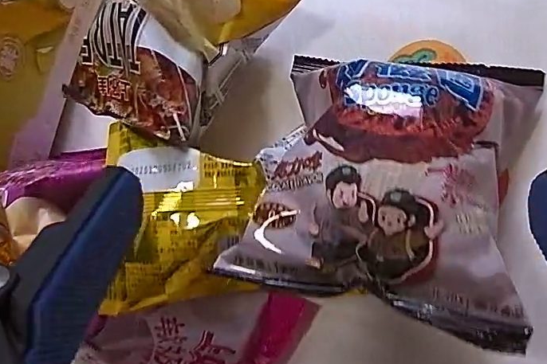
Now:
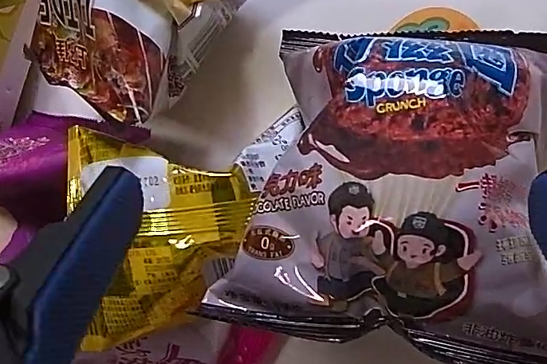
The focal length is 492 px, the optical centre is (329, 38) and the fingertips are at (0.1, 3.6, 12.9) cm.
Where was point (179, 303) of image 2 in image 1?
[196, 274]
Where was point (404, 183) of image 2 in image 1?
[385, 166]
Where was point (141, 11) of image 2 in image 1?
[177, 50]
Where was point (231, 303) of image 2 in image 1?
[238, 266]
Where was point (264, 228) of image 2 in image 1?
[271, 203]
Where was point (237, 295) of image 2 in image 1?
[244, 259]
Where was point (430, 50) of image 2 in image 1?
[413, 71]
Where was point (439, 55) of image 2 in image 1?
[419, 75]
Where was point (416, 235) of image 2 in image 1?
[393, 207]
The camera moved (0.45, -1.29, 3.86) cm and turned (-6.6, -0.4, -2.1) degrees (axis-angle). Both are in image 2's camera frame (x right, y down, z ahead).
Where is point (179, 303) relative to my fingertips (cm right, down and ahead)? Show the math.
Same point in image 1: (196, 274)
Lens distortion: too large to triangulate
Depth ≈ 14.0 cm
Right of the camera ≈ -5.0 cm
Down from the camera ≈ 8.8 cm
Offset = (right, down, depth) - fingertips = (-5.0, 8.8, 14.0) - (0.1, 3.6, 12.9) = (-5.1, 5.2, 1.1) cm
Between the fingers? no
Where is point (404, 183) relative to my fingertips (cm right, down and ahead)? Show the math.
Same point in image 1: (385, 166)
Lens distortion: small
With the camera's turn undone = (385, 166) rotated by (6.6, 0.4, 2.1) degrees = (384, 109)
Shift in y = 109 - 183 = -74 px
Pixels from centre = 109 - 38 = 71 px
Depth = (focal length · move down - pixels from centre · move ahead) / shift = (492 · (-1.29) - 71 · 3.86) / (-74) = (-634.68 - 274.06) / (-74) = -908.74 / (-74) = 12.3 cm
Right of the camera ≈ 1.9 cm
Down from the camera ≈ 3.8 cm
Offset = (right, down, depth) - fingertips = (1.9, 3.8, 12.3) - (0.1, 3.6, 12.9) = (1.8, 0.2, -0.6) cm
Between the fingers? yes
